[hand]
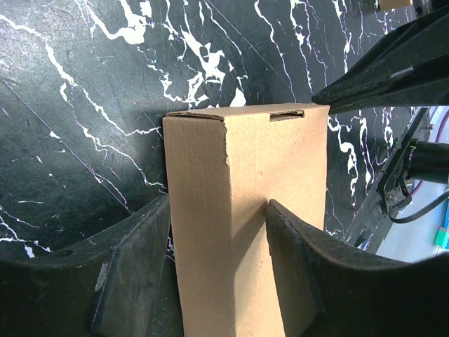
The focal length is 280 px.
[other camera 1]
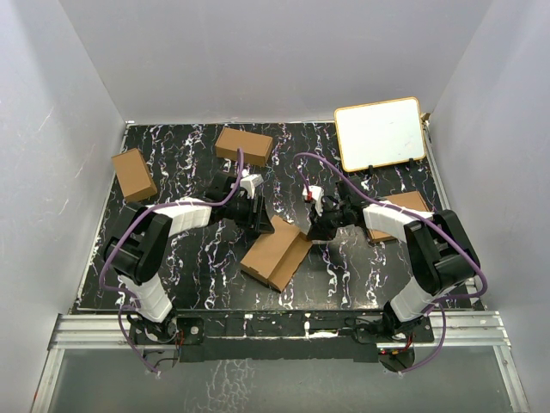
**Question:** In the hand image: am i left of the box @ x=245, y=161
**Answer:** Yes.

